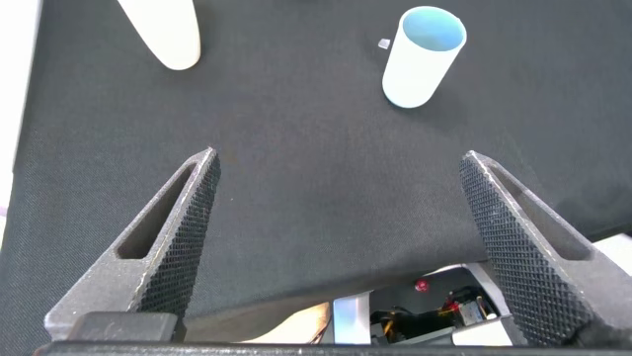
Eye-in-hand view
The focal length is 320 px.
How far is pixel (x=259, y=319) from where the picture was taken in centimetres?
Somewhere near 31.8 centimeters.
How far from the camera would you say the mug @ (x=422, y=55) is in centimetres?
It's 33.0 centimeters away.
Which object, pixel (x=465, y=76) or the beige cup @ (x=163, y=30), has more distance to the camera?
That's pixel (x=465, y=76).
